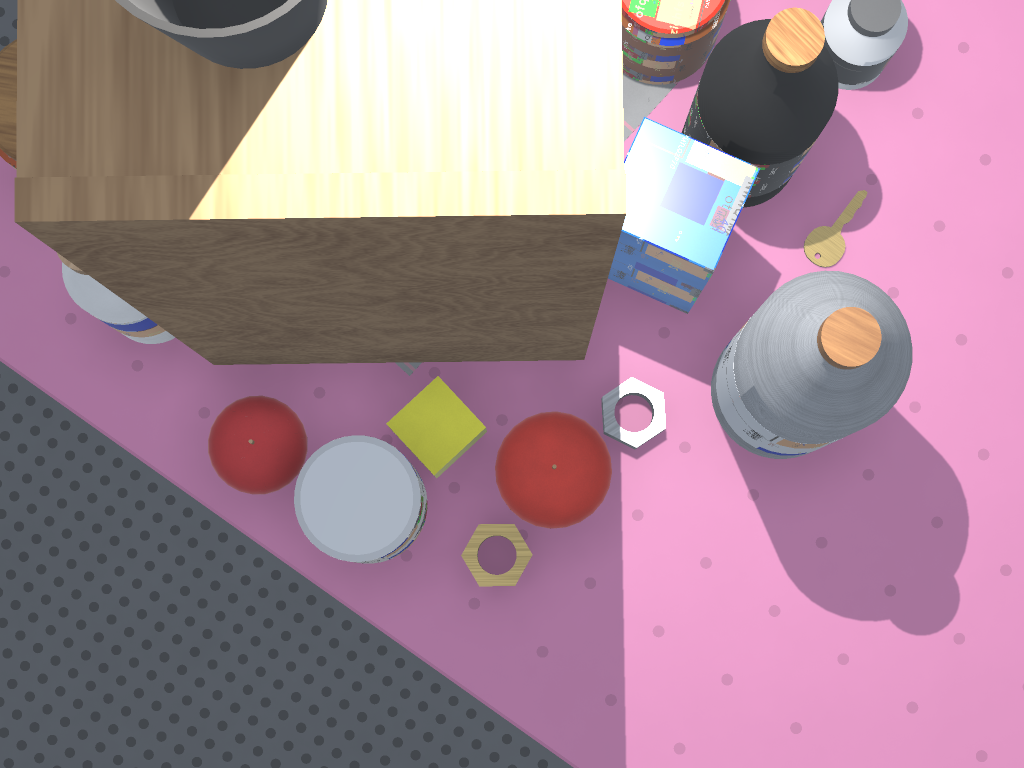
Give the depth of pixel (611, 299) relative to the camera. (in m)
1.45 m or so.
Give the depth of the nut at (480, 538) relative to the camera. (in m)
1.42 m or so.
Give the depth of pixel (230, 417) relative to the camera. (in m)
1.40 m or so.
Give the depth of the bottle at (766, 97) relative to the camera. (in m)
1.23 m or so.
